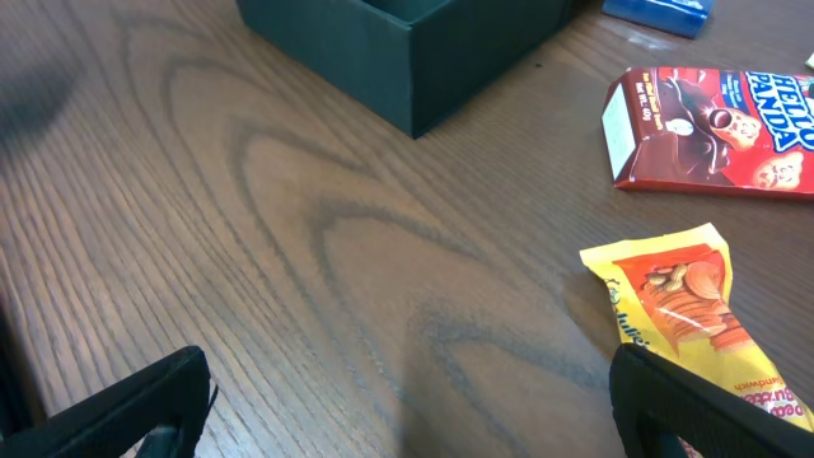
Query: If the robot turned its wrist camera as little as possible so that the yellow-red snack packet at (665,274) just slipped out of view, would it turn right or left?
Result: Left.
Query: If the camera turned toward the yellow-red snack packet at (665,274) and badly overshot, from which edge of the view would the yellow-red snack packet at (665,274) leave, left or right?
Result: Left.
